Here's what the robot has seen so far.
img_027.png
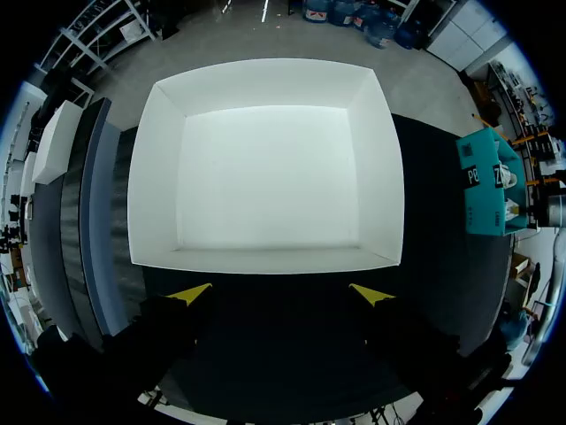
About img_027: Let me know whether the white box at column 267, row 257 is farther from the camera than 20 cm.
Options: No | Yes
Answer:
Yes
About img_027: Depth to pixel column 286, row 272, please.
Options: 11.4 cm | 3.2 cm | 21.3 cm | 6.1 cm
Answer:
21.3 cm
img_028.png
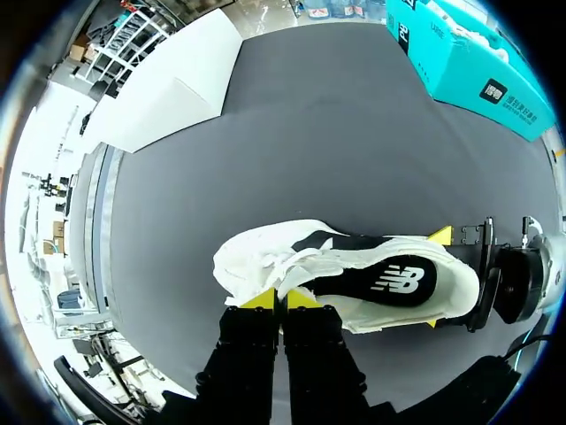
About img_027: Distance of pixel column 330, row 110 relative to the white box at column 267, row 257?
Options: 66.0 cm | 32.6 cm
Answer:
32.6 cm
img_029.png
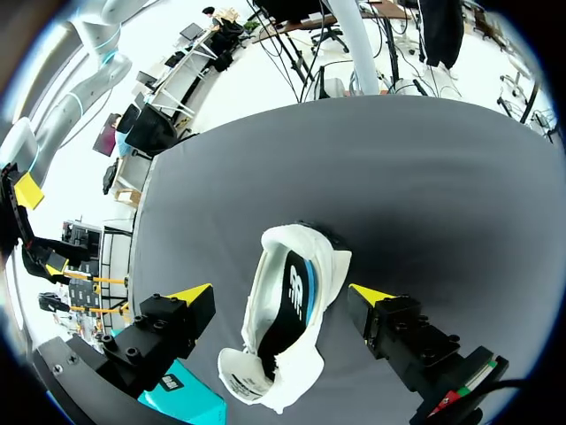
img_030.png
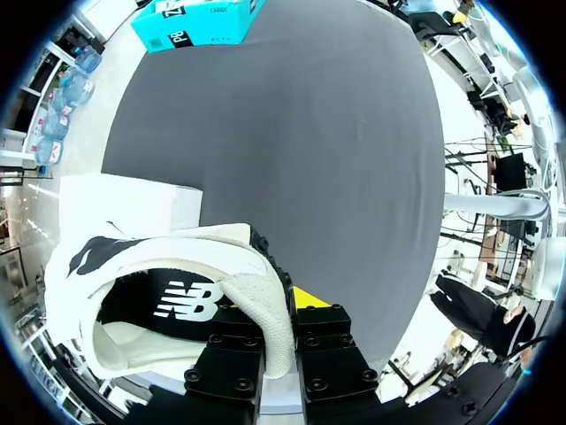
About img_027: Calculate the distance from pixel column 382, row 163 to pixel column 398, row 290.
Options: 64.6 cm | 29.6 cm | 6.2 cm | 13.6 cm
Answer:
29.6 cm
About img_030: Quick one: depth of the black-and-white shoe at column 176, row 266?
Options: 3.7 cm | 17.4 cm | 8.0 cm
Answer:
8.0 cm
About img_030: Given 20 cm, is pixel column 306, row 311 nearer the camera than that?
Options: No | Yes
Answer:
Yes
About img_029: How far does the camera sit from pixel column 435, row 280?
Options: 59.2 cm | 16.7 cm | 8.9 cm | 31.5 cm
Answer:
16.7 cm
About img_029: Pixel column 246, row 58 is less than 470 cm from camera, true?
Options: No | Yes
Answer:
Yes
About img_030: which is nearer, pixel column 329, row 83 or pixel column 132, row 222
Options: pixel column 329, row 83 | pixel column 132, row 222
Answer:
pixel column 132, row 222
